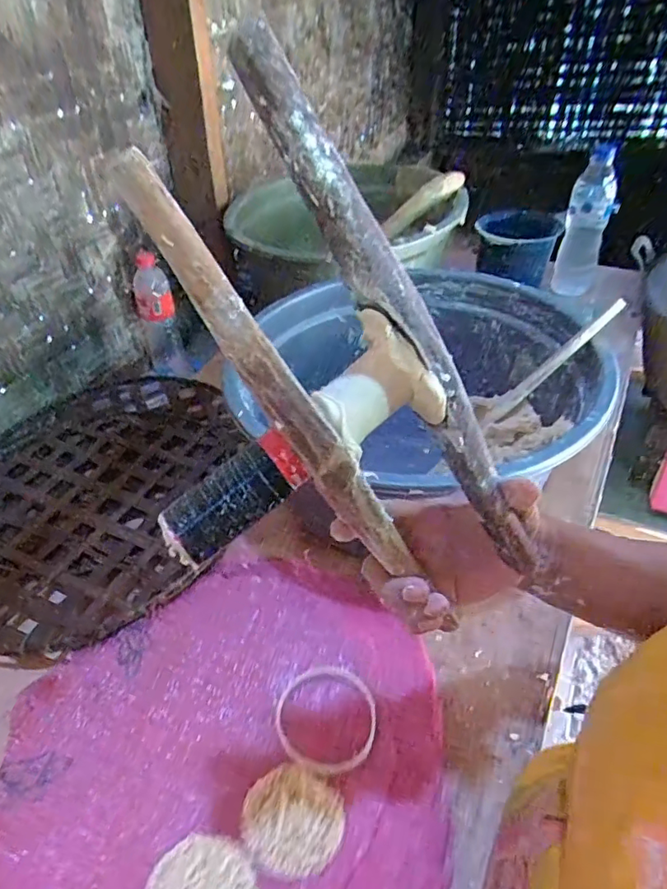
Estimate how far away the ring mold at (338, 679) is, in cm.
49.5
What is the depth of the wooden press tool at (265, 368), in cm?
27.0
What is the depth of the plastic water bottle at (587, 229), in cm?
92.0
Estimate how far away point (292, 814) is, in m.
0.434
